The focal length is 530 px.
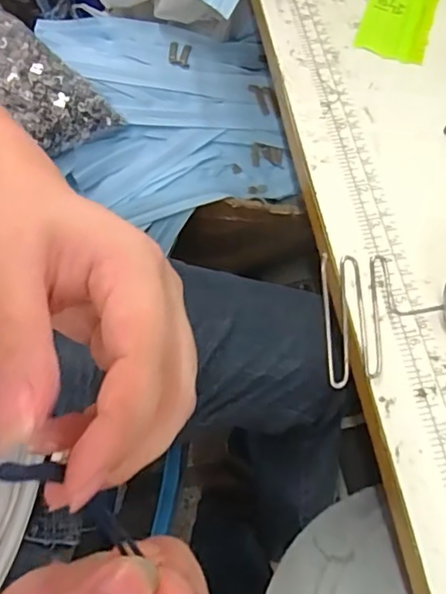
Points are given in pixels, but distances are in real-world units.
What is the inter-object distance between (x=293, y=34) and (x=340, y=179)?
13.4cm

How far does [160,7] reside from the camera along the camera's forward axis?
1.877ft

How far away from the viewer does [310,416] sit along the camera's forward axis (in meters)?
0.608

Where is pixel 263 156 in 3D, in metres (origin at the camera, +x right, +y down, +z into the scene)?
(0.054, -0.186, 0.654)

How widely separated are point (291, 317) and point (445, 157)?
0.828ft

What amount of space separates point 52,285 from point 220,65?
1.690 feet

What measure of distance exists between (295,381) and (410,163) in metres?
0.275

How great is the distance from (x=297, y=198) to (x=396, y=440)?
40.3 centimetres

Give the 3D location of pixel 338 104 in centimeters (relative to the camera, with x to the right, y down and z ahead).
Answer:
(8.6, -14.5, 37.0)

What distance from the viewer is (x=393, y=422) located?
0.314m

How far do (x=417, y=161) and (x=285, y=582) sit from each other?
360 mm

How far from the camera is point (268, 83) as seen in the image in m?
0.616

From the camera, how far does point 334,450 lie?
2.289ft

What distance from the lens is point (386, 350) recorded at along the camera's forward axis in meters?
0.325

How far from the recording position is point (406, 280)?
334 mm

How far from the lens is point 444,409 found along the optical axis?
1.027ft

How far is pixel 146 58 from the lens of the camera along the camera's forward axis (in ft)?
2.027

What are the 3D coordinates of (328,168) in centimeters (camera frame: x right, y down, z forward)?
(7.5, -9.3, 35.9)
